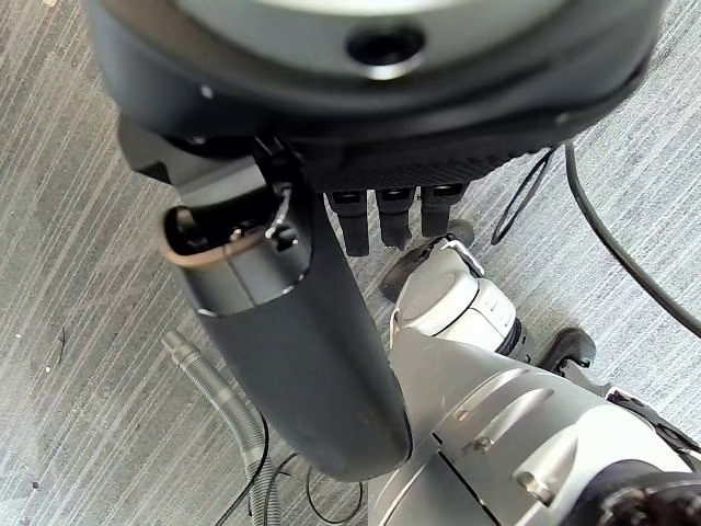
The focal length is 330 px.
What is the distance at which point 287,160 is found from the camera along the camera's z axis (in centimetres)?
6.4

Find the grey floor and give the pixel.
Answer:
[88,220]

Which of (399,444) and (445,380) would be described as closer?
(399,444)

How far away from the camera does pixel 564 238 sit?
0.573 metres

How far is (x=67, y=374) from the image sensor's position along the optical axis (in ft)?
2.569

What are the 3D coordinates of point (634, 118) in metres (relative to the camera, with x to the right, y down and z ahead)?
(0.465, -0.256, 0.533)

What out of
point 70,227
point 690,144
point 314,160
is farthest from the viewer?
point 70,227

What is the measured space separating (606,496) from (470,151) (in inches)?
4.38

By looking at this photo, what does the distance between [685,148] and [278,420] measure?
0.755 meters

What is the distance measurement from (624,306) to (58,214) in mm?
1140

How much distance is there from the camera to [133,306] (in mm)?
722

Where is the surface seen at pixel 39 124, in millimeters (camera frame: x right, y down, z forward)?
(-657, -321, 693)

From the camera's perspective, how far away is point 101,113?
2.176 feet

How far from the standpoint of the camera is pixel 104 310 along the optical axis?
737mm

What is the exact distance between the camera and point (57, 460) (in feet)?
2.729

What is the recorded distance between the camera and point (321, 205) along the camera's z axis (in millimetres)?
76

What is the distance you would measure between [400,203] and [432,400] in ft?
0.409

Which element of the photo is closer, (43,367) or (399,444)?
(399,444)
